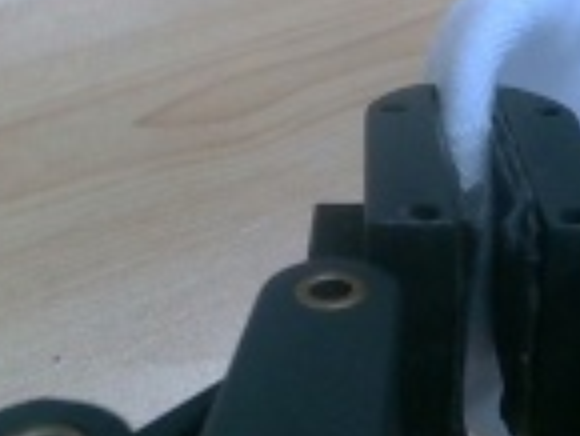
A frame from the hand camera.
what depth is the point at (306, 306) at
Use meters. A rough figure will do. 0.08
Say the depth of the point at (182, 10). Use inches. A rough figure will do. 9
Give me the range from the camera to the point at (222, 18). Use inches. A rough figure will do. 9
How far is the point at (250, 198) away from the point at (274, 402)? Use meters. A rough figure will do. 0.15
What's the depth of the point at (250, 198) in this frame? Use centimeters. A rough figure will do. 21
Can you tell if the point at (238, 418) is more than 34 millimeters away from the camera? yes
